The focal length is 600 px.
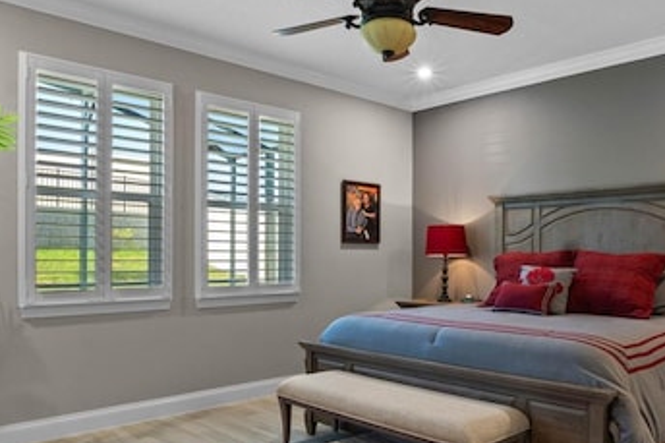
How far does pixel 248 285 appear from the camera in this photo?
15.5ft

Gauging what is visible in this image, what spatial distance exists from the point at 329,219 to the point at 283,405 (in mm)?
2336

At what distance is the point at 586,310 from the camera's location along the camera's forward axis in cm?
373

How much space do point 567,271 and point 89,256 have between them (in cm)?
312

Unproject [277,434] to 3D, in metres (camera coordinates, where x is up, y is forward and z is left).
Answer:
(-1.36, 3.79, 0.34)

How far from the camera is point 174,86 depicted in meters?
4.43

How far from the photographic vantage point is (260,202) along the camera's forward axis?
4.83 metres

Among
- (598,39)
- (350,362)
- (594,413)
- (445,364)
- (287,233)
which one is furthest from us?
(287,233)

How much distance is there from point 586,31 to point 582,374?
8.85 feet

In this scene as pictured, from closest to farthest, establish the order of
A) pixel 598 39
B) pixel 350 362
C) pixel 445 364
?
1. pixel 445 364
2. pixel 350 362
3. pixel 598 39

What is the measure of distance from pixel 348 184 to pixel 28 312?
2764 mm

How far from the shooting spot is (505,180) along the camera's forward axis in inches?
206

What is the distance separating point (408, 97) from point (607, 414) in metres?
4.15

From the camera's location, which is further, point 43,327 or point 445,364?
point 43,327

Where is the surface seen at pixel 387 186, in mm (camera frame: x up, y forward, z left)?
(325, 5850, -550)

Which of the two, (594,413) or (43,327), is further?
(43,327)

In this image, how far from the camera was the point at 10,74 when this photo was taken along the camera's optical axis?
12.3 ft

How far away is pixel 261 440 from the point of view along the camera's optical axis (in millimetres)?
3668

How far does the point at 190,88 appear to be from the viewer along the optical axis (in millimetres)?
4518

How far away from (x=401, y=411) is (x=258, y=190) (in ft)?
8.61

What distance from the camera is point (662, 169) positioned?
4204 millimetres

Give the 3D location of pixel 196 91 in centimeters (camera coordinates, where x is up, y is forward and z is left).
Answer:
(92, 454, 96)

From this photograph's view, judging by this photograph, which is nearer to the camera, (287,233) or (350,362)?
(350,362)
